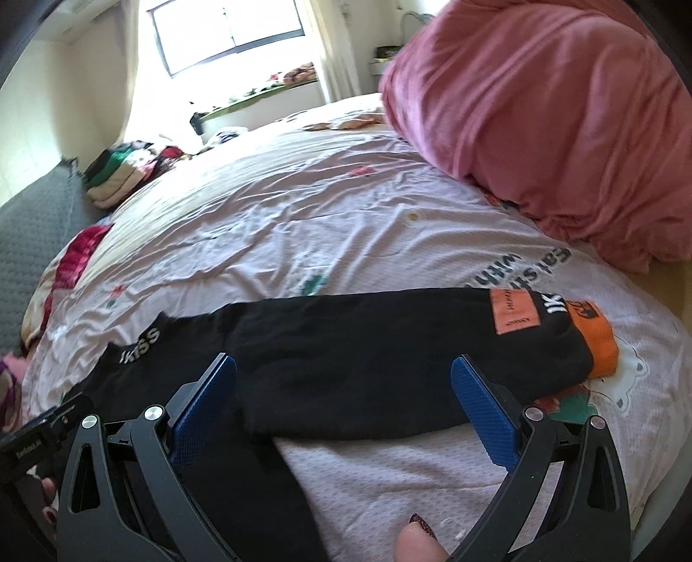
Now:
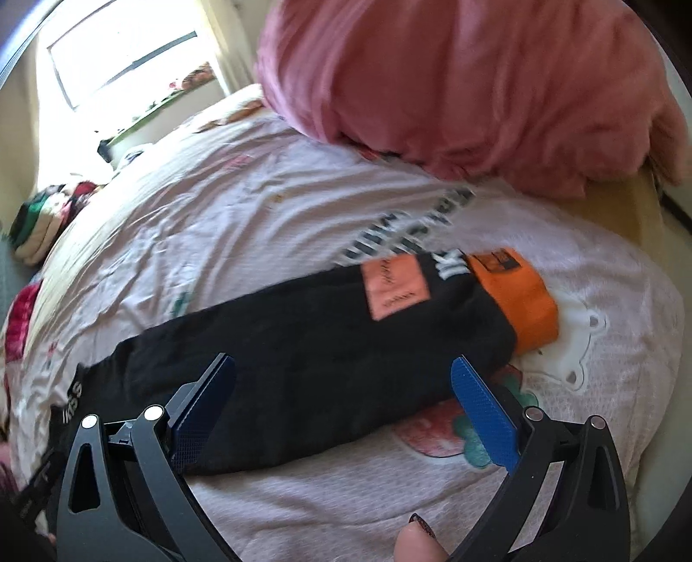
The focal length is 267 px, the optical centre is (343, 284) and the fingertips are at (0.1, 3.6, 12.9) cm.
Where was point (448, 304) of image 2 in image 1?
[552, 331]
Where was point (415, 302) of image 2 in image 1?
[529, 326]
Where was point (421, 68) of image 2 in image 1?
[553, 142]
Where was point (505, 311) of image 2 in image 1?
[588, 345]
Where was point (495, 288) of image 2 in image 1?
[582, 328]
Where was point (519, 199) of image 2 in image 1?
[602, 265]
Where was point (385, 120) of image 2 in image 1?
[516, 176]
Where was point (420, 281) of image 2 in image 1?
[533, 311]
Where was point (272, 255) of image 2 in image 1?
[412, 264]
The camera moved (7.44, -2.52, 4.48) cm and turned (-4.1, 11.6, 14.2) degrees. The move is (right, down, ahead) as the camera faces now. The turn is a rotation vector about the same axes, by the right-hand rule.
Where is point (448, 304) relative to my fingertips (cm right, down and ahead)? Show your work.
In image 1: (552, 331)
Lens distortion: large, but it mostly cancels out here
Without the rotation = (552, 331) rotated by (4.1, -11.6, -14.2) degrees = (478, 267)
Disparity in y = 267 - 304 = -37 px
Pixels from centre = 267 - 284 = -17 px
Depth = (focal length * move down - pixels from centre * move ahead) / disparity = (267 * (-2.52) - (-17) * 4.48) / (-37) = (-672.84 - (-76.16)) / (-37) = -596.68 / (-37) = 16.1 cm
Right of the camera ~ 6.7 cm
Down from the camera ~ 1.3 cm
Offset = (right, down, depth) - fingertips = (6.7, 1.3, 16.1) - (0.1, 3.6, 12.9) = (6.6, -2.3, 3.2) cm
Would closing now pinch that exact spot? no
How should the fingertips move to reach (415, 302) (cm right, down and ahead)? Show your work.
In image 1: (529, 326)
Lens distortion: too large to triangulate
Depth ~ 17.0 cm
Right of the camera = (x - centre x) * depth / focal length = (415 - 343) * 17.0 / 267 = 4.6 cm
Down from the camera = (y - centre y) * depth / focal length = (302 - 284) * 17.0 / 267 = 1.1 cm
Offset = (right, down, depth) - fingertips = (4.6, 1.1, 17.0) - (0.1, 3.6, 12.9) = (4.5, -2.5, 4.1) cm
Would closing now pinch that exact spot? no
